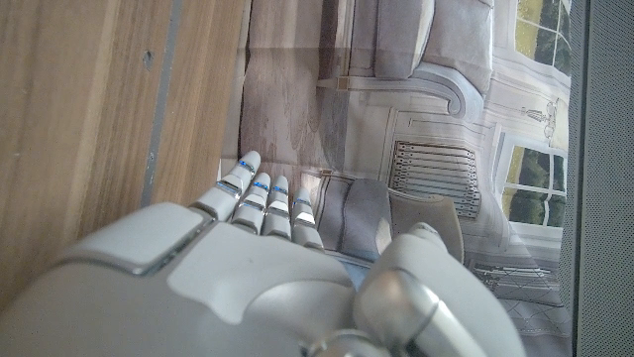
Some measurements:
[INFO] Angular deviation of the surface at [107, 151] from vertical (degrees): 90 deg
